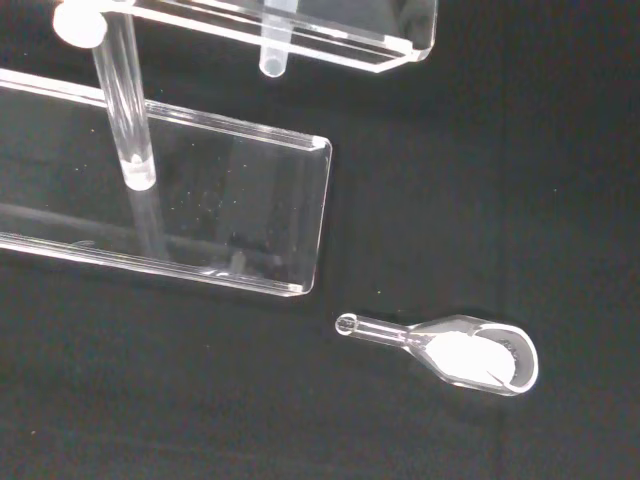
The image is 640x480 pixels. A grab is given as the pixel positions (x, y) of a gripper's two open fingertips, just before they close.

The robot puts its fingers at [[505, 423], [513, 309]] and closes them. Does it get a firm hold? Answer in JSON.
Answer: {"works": true}

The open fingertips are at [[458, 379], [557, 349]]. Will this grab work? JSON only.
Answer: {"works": false, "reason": "slips"}

